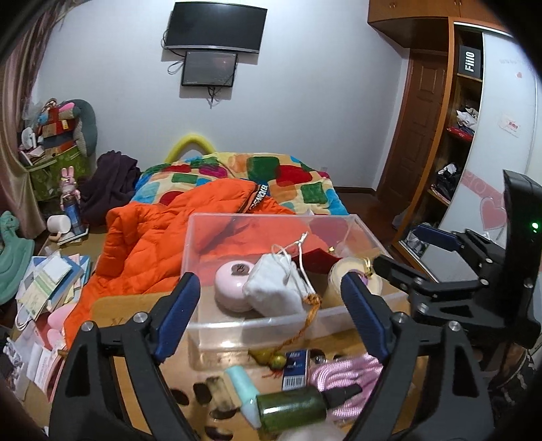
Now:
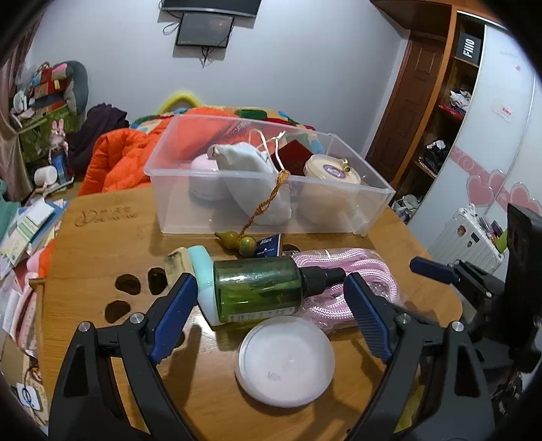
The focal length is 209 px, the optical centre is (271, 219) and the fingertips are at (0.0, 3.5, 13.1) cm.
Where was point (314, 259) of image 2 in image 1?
[335, 374]
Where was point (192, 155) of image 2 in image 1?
[211, 243]
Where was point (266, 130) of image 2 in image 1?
[287, 225]
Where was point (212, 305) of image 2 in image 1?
[254, 416]
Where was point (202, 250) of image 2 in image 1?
[240, 371]
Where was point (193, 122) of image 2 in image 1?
[213, 218]
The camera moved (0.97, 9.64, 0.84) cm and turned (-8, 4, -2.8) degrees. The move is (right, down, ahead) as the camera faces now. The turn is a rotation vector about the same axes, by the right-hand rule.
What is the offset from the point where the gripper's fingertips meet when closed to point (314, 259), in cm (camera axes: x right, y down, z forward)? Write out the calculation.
Same point in image 1: (335, 374)
Lens distortion: too large to triangulate
Depth by eye ~ 18.4 cm
Right of the camera = (x - centre x) * depth / focal length = (314 - 271) * 18.4 / 209 = 3.8 cm
Down from the camera = (y - centre y) * depth / focal length = (259 - 219) * 18.4 / 209 = 3.5 cm
From the fingertips = (right, down, depth) - fingertips = (3.8, 3.5, 18.4) - (0.0, 3.5, 13.1) = (3.8, 0.0, 5.3) cm
If I closed now, would that point be between the fingertips? no
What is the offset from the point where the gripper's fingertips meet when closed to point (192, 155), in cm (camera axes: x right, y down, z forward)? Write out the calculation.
Same point in image 1: (211, 243)
Lens distortion: too large to triangulate
Depth by eye ~ 29.0 cm
Right of the camera ~ -11.9 cm
Down from the camera ~ -9.7 cm
From the fingertips = (right, down, depth) - fingertips = (-11.9, -9.7, 29.0) - (0.0, 3.5, 13.1) = (-11.9, -13.2, 15.9) cm
If I closed now, would that point be between the fingertips? no
